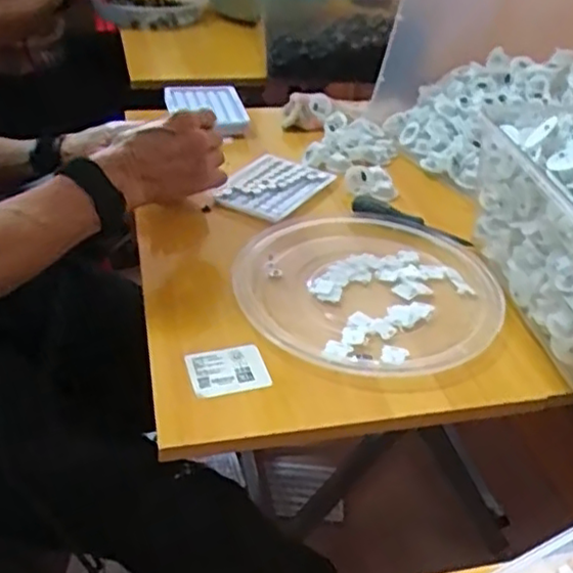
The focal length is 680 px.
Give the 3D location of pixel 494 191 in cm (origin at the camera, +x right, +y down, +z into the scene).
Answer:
(18.9, -8.6, 61.8)

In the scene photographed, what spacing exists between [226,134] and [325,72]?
0.958 ft

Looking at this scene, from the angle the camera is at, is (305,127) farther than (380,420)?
Yes

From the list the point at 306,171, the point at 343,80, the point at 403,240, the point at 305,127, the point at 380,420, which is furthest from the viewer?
the point at 343,80

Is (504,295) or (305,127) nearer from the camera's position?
(504,295)

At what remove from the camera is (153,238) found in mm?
725

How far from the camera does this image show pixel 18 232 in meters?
0.47

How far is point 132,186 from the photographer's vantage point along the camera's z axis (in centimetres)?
56.7

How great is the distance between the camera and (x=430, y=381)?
1.750 feet

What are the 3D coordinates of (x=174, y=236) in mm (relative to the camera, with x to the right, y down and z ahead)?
(-120, -53, 736)

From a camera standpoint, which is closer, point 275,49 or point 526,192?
point 526,192

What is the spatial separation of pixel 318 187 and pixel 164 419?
0.38 m

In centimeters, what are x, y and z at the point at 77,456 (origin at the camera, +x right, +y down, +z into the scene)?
(-18.4, 15.0, 60.5)

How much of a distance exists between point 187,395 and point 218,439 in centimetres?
5.7

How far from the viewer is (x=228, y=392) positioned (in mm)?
514

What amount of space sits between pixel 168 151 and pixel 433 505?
827 millimetres

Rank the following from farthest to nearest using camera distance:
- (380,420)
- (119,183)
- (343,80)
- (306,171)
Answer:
(343,80)
(306,171)
(119,183)
(380,420)

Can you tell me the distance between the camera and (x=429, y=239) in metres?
0.70

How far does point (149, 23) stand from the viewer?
1393 millimetres

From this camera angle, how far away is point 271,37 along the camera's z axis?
1175 mm

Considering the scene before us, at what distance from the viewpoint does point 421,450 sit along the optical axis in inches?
44.17

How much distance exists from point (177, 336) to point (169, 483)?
14.3 cm

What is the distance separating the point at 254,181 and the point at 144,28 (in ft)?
2.57
